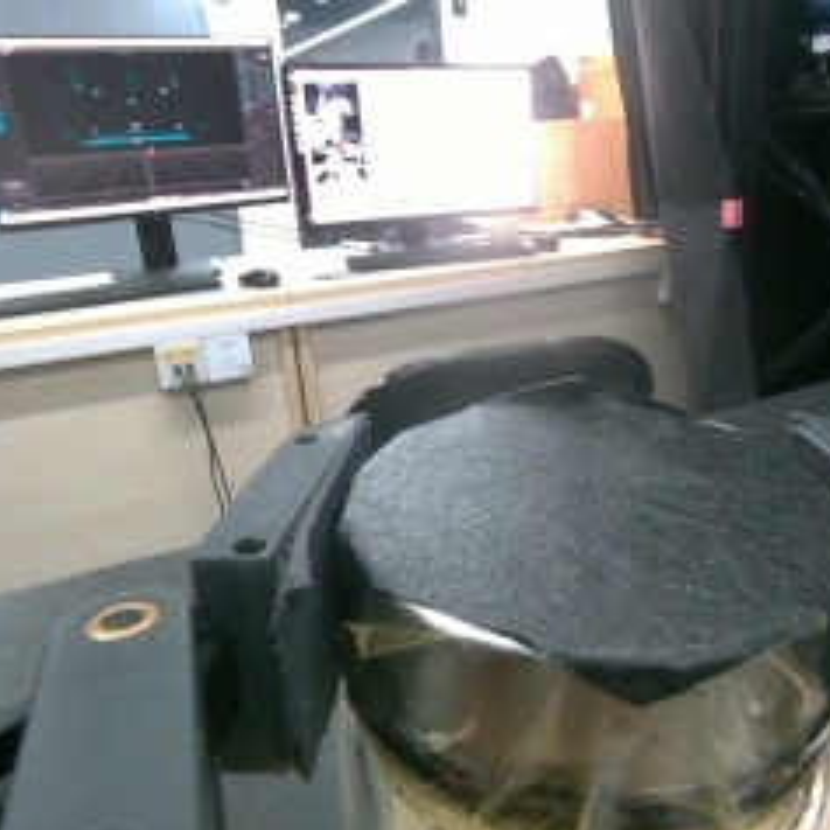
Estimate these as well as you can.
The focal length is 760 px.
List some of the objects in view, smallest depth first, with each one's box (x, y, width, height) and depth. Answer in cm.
black office chair: [350, 336, 305, 112]; 91.4 cm
white power outlet: [154, 340, 56, 49]; 139.7 cm
black curtain: [609, 0, 158, 410]; 140.1 cm
white power outlet: [200, 333, 52, 49]; 143.2 cm
black computer monitor: [284, 63, 252, 186]; 175.4 cm
black keyboard: [347, 238, 189, 35]; 177.7 cm
cardboard box: [536, 119, 98, 102]; 225.8 cm

